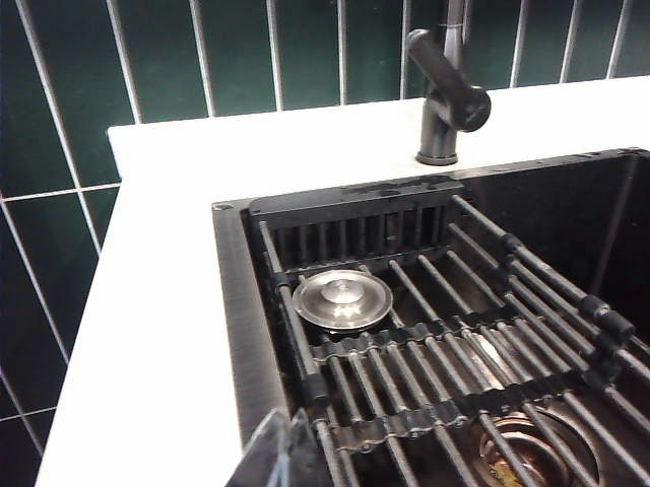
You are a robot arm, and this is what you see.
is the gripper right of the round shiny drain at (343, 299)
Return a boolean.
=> False
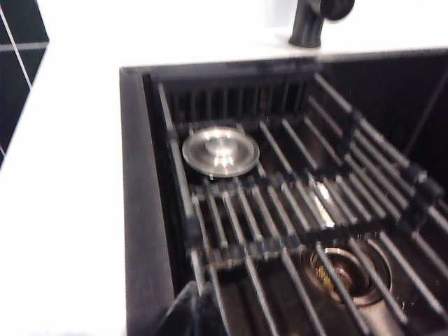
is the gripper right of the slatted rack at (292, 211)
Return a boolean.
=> False
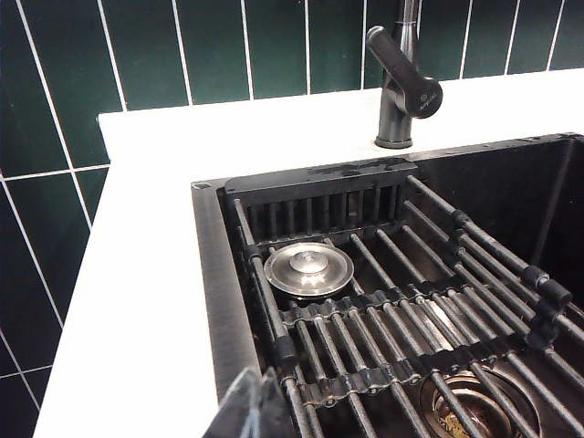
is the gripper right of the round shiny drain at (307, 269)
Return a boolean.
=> False
